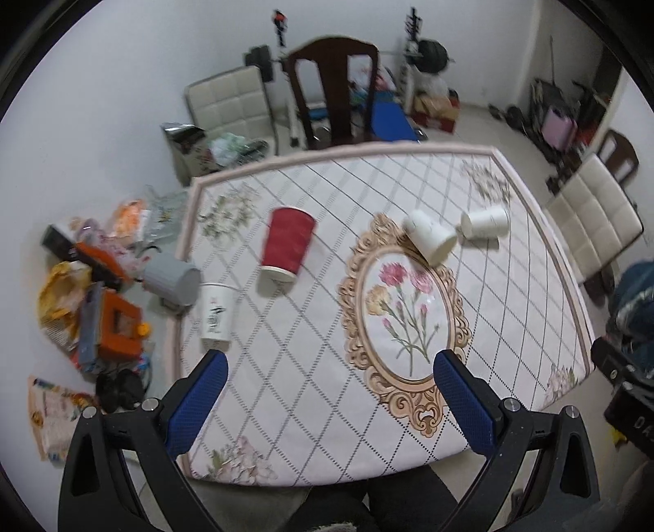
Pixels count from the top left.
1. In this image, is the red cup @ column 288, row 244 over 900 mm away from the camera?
No.
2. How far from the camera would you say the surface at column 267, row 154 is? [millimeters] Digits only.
1092
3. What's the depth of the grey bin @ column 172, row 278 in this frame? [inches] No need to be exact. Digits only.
15
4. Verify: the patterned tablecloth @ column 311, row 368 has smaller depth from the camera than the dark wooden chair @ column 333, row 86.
Yes.
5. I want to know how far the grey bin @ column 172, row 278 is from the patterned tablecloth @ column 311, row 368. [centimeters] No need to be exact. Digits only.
28
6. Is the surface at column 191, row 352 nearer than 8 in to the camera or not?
No.
